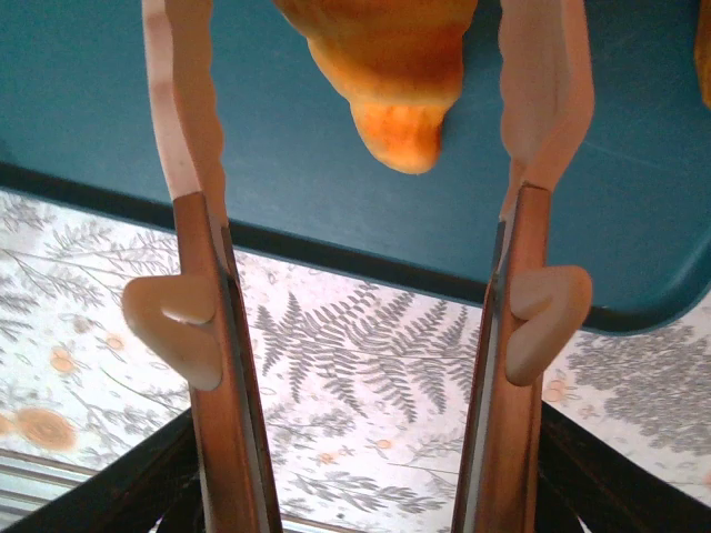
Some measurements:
Operator: Advance the TCP 17 cm along its approach direction: would it remain short of the teal tray located at column 312, row 200?
[A] Yes [B] No
Robot: [B]
Operator: How big is the gap between the gripper tips and the golden croissant located at column 389, row 54?
[A] 4.9 cm [B] 7.3 cm [C] 10.8 cm
Robot: [C]
Operator: Shift needed to aim at the teal tray located at column 312, row 200, excluding any forward motion?
[A] 2.3 cm to the right, 1.0 cm up [B] 2.3 cm to the left, 1.0 cm up
Robot: [B]
